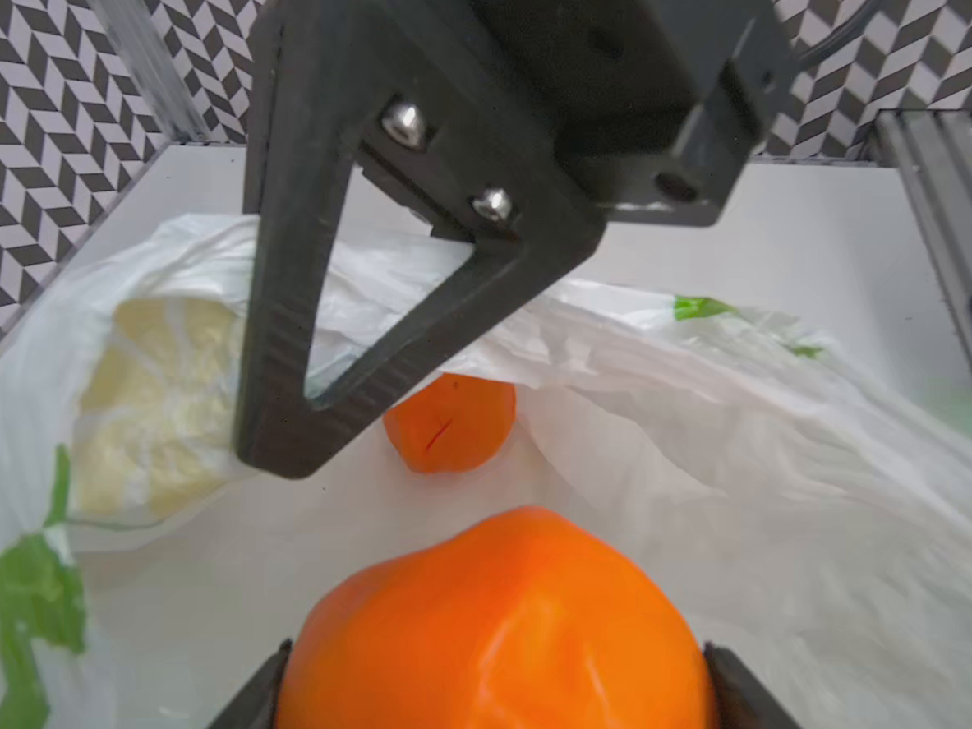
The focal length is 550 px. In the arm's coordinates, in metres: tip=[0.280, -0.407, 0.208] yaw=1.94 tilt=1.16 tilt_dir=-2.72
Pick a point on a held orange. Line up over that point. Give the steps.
Held orange: pixel (499, 659)
Going straight down, the gripper lands at: (470, 663)
Error right in the picture ~ 0.007 m
Error up in the picture ~ -0.006 m
Picture right, in the arm's axes = (cos(yaw), sin(yaw)) = (cos(1.94), sin(1.94)) = (-0.361, 0.933)
Picture up, in the arm's axes = (-sin(yaw), cos(yaw)) = (-0.933, -0.361)
Move = error right * picture right + error up * picture up = 0.007 * (-0.361, 0.933) + (-0.006) * (-0.933, -0.361) = (0.003, 0.009) m
Target = tip + move = (0.280, -0.407) + (0.003, 0.009) = (0.283, -0.398) m
Length of the move = sqrt(0.003**2 + 0.009**2) = 0.009 m
Lined up before the move (within 0.02 m)? 0.009 < 0.02, so yes
